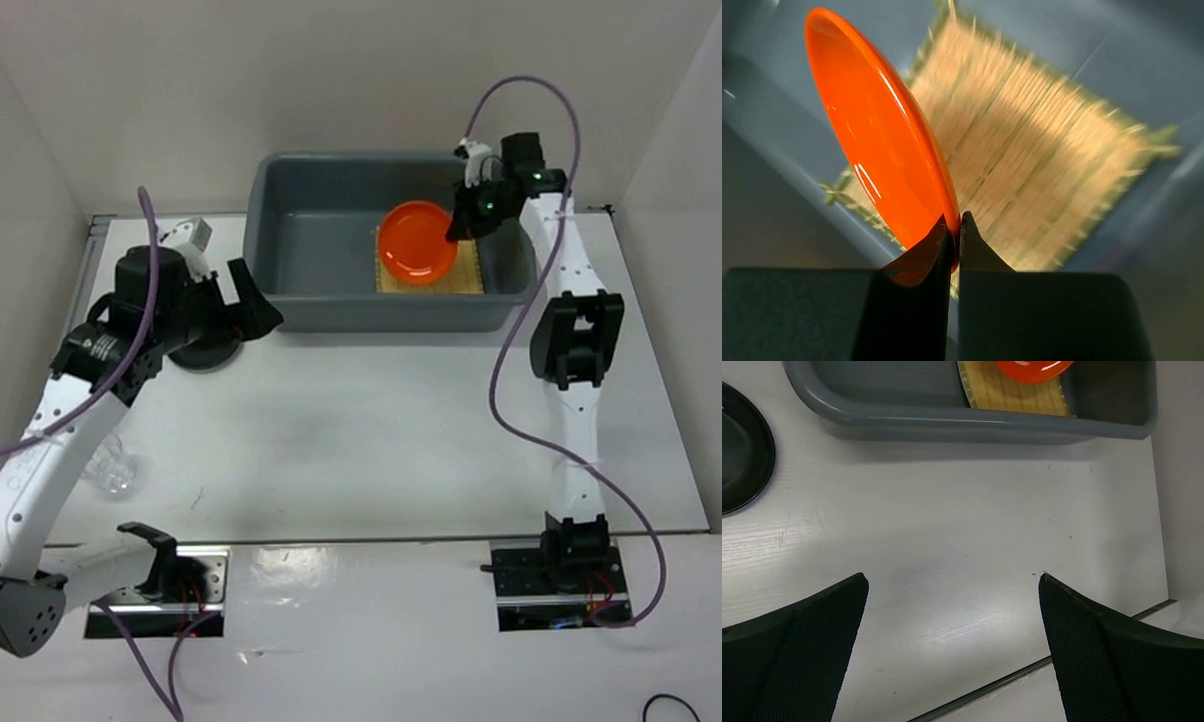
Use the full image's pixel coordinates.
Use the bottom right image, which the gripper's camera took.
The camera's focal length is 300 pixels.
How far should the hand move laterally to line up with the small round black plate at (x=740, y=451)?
23.6 cm left.
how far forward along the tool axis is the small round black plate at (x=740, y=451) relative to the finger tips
19.5 cm.
